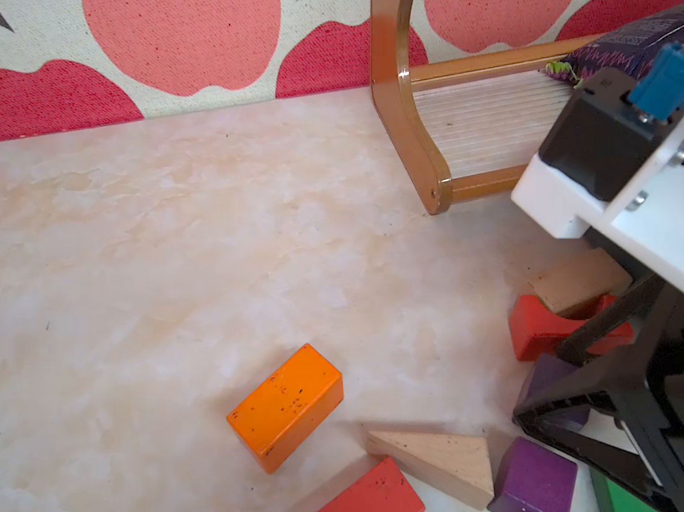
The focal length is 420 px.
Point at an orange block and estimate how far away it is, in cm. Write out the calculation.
Location: (280, 414)
Opposite edges: (248, 446), (332, 365)
Span in pixels = √((332 − 248)² + (446 − 365)²) = 117 px
Actual span ≈ 5.8 cm
Distance from the camera = focal length × actual span / span in pixels = 420 × 5.8 / 117 = 20.8 cm
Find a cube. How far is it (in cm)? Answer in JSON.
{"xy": [535, 481], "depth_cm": 19.1}
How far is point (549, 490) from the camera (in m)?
0.189
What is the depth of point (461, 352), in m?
0.267
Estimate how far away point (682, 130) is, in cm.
12.7
